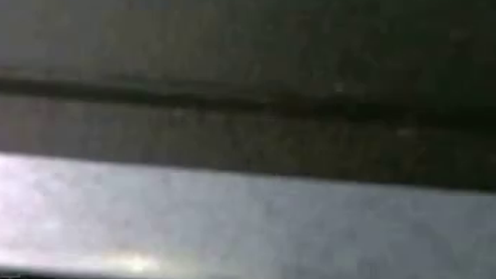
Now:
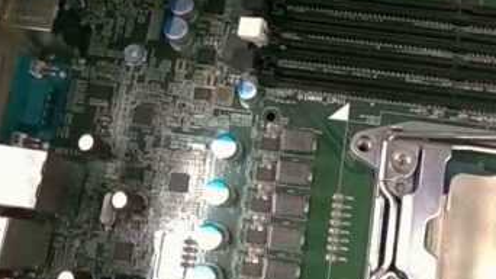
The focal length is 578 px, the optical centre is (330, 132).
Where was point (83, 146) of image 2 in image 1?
out of view
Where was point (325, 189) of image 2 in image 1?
out of view
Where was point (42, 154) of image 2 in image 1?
out of view
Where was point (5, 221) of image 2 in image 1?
out of view
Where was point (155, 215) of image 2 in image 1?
out of view
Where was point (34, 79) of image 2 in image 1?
out of view
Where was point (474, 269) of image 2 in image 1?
out of view
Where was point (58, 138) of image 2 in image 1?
out of view
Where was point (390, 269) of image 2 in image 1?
out of view
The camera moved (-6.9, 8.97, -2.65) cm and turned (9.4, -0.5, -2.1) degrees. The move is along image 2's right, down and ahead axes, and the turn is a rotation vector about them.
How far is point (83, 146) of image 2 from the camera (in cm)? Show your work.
In image 1: out of view, so can't triangulate
Depth by eye ≈ 17.8 cm
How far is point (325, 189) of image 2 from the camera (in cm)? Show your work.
In image 1: out of view, so can't triangulate
Depth by eye ≈ 18.8 cm
